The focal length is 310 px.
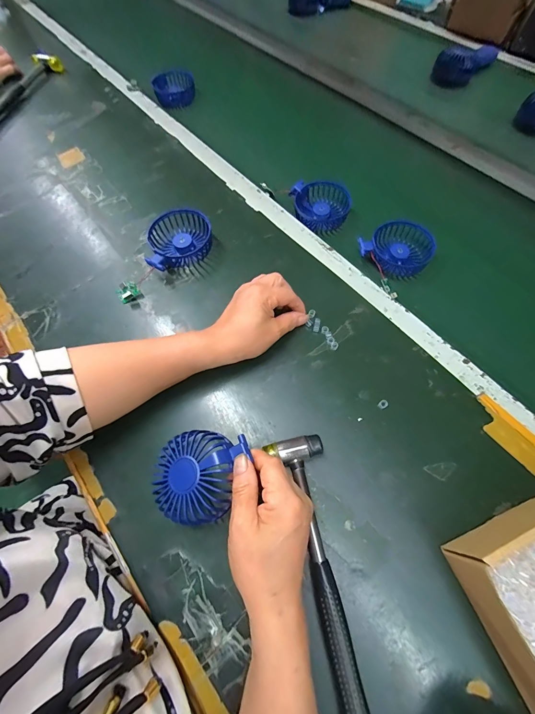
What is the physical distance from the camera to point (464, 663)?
26.1 centimetres

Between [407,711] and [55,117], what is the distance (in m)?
1.007

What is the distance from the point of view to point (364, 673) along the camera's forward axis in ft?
0.856

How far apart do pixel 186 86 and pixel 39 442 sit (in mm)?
774

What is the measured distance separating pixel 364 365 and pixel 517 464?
7.21 inches

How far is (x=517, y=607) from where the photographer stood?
25.6cm

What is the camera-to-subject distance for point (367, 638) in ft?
0.886

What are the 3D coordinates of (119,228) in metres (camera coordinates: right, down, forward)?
(-0.235, -0.204, 0.488)

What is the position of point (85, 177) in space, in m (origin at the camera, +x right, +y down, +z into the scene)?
(-0.317, -0.312, 0.534)

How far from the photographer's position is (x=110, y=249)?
46.8 cm

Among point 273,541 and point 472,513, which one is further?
point 472,513

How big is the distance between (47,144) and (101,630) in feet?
2.487

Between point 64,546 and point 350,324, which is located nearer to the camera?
point 64,546

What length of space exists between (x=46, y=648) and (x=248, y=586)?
0.449 ft

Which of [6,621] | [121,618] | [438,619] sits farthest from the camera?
[438,619]

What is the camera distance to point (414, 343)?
0.380 m

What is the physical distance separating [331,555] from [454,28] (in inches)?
50.54

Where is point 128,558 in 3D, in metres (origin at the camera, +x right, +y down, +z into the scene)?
(-0.135, 0.196, 0.299)

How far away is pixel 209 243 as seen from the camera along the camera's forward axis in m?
0.447

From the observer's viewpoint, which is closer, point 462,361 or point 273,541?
point 273,541

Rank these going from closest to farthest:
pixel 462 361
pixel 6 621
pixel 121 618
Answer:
1. pixel 6 621
2. pixel 121 618
3. pixel 462 361

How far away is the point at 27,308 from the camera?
0.429m

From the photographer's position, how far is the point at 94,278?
17.54 inches
